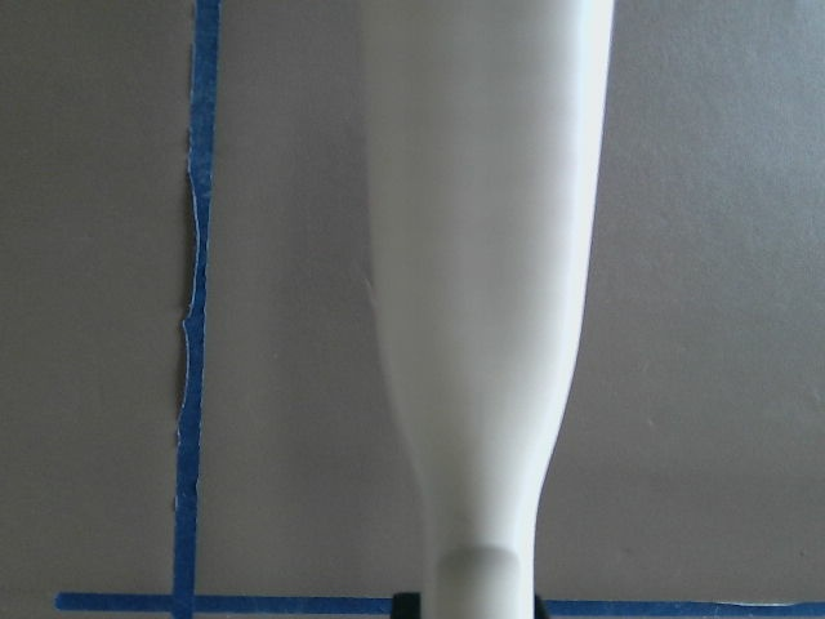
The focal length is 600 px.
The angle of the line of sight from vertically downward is 14 deg.
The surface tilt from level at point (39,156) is 0 deg.
